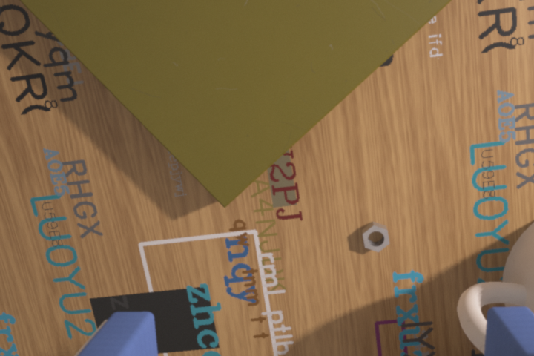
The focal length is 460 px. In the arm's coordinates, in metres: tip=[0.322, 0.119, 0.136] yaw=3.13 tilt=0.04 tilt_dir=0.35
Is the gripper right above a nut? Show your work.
Nut: pixel (377, 244)
Going straight down, the gripper lands at: (327, 199)
Offset right in the picture ≈ 0.026 m
Offset up in the picture ≈ -0.023 m
Picture right, in the arm's axes = (cos(yaw), sin(yaw)) = (cos(3.13), sin(3.13)) = (-1.000, 0.012)
Picture up, in the arm's axes = (-sin(yaw), cos(yaw)) = (-0.012, -1.000)
Move = offset right × picture right + offset up × picture up = 0.026 × (-1.000, 0.012) + (-0.023) × (-0.012, -1.000) = (-0.026, 0.023) m
Target = tip + move = (0.322, 0.119) + (-0.026, 0.023) = (0.296, 0.142) m
Length of the move = √((-0.026)² + 0.023²) = 0.035 m
Lined up (within 0.02 m)? 0.035 ≥ 0.02, so no
